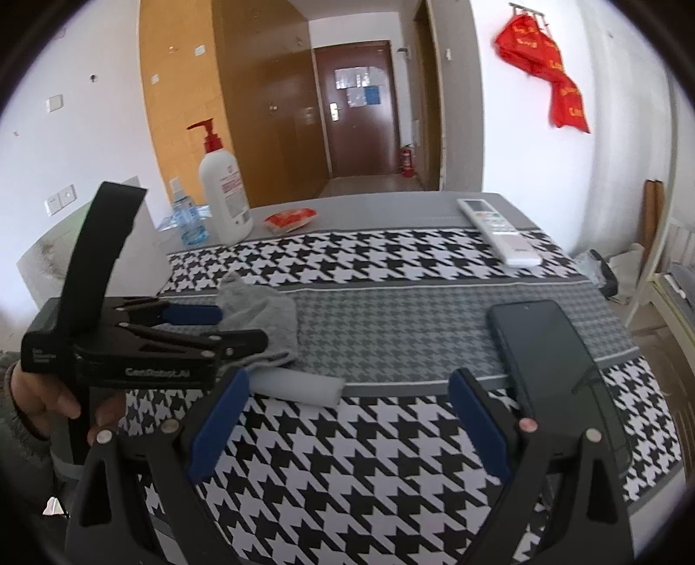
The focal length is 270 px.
Checking: how far is pixel 270,286 from my camera right now? No need to be exact.
=> 27 centimetres
Does pixel 445,431 appear closer to the camera than pixel 257,326 in this picture? Reply YES or NO.
=> YES
How far away from the viewer does pixel 150,148 sit? No need to be exact.
=> 111 centimetres
At what distance from the camera does pixel 308,313 appear? No need to be exact.
=> 23 centimetres
Can you tell if pixel 197,190 is more than 91 centimetres away from the camera? Reply YES or NO.
=> YES
